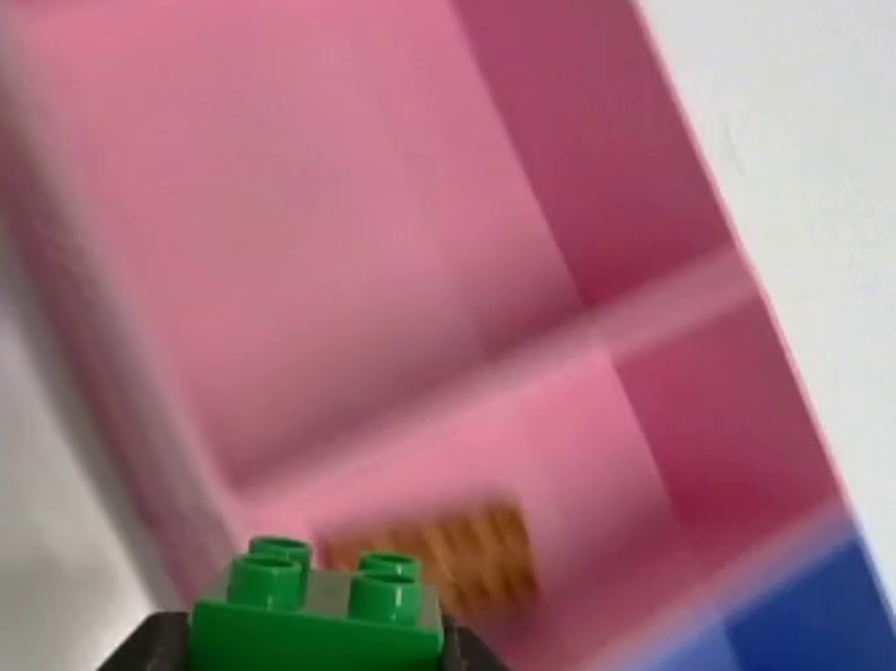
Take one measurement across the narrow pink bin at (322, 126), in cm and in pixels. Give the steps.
Actual size ≈ 17.6 cm
Edges: (68, 348), (668, 91)
Apparent size = √((668 - 68)² + (348 - 91)²) = 653 px
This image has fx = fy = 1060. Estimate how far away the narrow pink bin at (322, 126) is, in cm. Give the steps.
Distance = focal length · actual size / apparent size = 1060 · 17.6 / 653 = 28.6 cm
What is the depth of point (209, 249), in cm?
29.8
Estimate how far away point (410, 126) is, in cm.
32.7
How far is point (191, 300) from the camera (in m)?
0.295
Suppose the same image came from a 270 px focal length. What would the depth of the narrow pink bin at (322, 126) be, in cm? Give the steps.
Distance = focal length · actual size / apparent size = 270 · 17.6 / 653 = 7.3 cm
